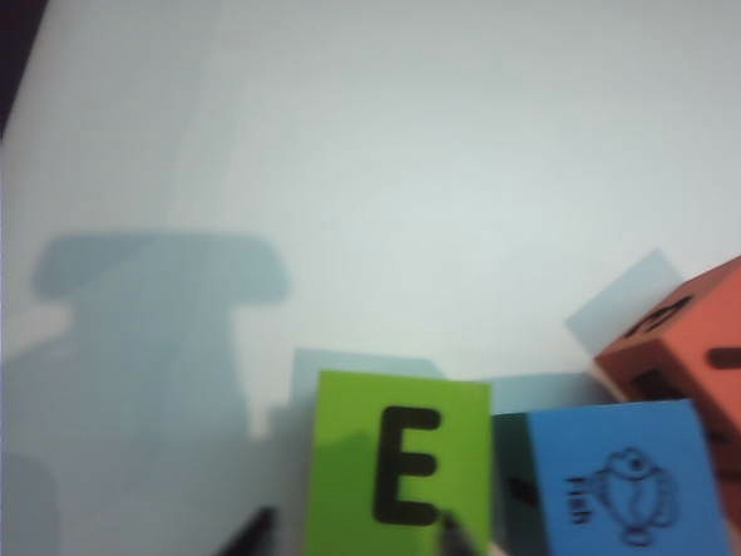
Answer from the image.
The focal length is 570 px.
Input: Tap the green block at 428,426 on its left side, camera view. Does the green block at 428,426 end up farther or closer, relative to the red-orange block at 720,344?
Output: Closer.
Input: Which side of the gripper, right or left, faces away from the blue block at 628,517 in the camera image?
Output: Left.
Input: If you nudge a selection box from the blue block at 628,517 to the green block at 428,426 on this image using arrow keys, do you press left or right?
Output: Left.
